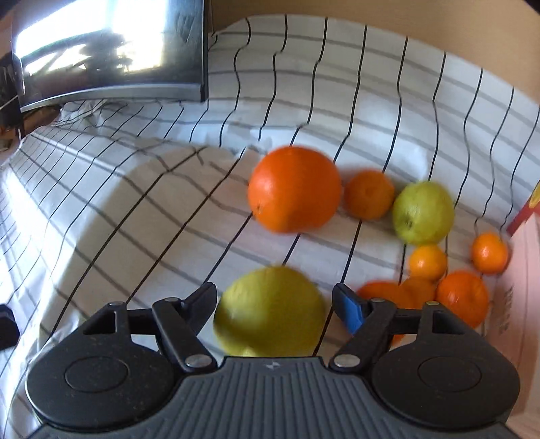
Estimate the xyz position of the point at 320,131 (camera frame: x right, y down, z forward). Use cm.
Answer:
(5.0, -10.0, 25.0)

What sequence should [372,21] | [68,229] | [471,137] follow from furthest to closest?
[471,137]
[372,21]
[68,229]

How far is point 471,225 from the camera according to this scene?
0.225 metres

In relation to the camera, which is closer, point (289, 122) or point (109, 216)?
point (109, 216)

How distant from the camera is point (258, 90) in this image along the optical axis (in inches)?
10.71

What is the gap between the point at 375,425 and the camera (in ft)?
0.112

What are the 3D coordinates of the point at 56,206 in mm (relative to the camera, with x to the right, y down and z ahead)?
(-227, -21, 192)

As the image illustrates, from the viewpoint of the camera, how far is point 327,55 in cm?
24.9

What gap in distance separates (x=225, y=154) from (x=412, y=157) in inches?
7.83

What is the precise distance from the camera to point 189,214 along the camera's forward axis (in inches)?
8.90

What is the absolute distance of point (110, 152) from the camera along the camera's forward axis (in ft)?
0.728

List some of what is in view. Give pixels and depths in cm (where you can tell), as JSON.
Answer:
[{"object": "yellow apple", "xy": [270, 311], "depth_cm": 10.5}, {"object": "checked cloth", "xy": [135, 203], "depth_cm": 20.2}, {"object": "pale open box", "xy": [520, 304]}, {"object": "green apple", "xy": [422, 213], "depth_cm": 17.9}]

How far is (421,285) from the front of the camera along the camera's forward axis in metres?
0.158

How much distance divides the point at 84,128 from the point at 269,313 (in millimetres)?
424

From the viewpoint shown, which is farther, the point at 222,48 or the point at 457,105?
the point at 222,48

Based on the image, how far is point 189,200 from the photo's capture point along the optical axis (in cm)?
22.8

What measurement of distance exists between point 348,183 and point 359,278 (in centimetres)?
8.9

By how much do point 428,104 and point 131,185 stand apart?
1.071 ft
